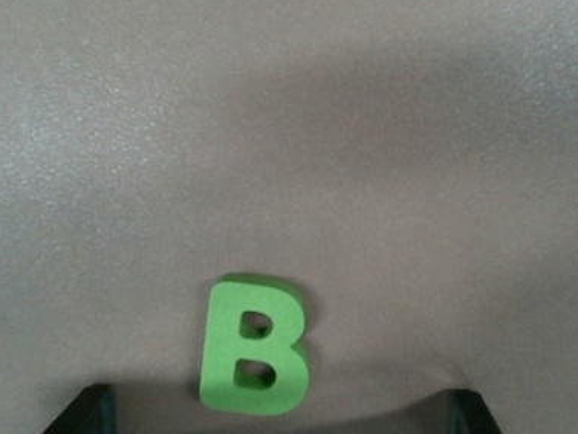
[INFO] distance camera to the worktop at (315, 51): 13 cm.
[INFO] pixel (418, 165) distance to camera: 13 cm.
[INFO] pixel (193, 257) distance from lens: 14 cm.
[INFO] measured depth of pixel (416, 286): 14 cm.
